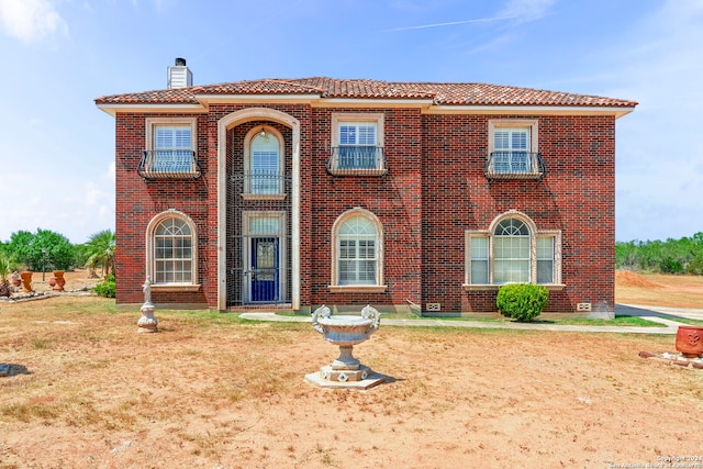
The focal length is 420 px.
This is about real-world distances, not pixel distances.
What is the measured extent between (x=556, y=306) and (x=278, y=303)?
9.12 metres

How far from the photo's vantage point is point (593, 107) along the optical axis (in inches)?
529

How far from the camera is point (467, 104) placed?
13.3 meters

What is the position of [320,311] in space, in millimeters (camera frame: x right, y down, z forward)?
(-502, 1233, 6723)

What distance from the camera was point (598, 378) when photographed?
7082 mm

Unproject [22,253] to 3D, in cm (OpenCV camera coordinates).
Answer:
(-2883, 164, 3672)

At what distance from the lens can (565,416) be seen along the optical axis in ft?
17.6

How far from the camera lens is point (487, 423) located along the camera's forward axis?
5117 mm

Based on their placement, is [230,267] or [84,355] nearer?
[84,355]

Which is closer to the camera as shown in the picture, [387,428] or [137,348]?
[387,428]

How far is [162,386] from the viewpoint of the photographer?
20.9 feet

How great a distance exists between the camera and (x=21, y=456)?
4.21 meters

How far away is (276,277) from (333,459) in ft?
33.0

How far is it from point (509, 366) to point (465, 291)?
594 centimetres

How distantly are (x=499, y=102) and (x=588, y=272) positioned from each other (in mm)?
6261

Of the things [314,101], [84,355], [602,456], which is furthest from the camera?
[314,101]

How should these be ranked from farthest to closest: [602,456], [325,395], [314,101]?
[314,101] → [325,395] → [602,456]

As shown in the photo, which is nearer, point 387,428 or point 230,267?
point 387,428

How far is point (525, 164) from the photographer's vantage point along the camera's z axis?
13.6 metres

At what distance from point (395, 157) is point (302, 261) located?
441cm

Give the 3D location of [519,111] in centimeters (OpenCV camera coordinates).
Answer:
(540, -397, 1352)

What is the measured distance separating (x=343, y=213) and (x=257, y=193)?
2898 millimetres

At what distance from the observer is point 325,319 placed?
666cm
